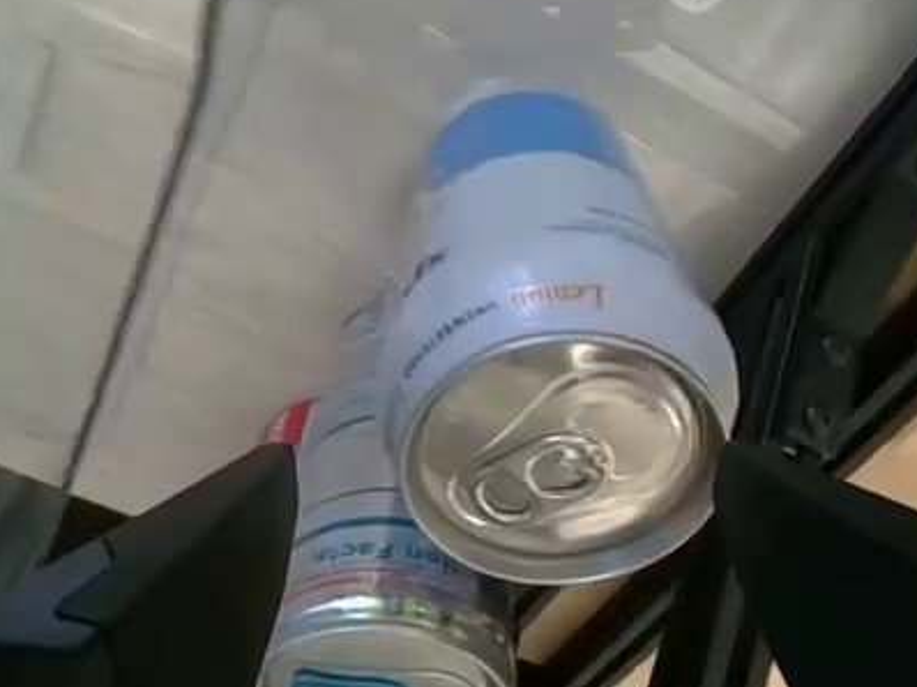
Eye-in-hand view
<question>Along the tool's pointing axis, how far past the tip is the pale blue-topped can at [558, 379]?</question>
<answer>around 1 centimeter</answer>
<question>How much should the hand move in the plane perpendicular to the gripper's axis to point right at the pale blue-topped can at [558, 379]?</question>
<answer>1 centimeter to the right / 1 centimeter up</answer>
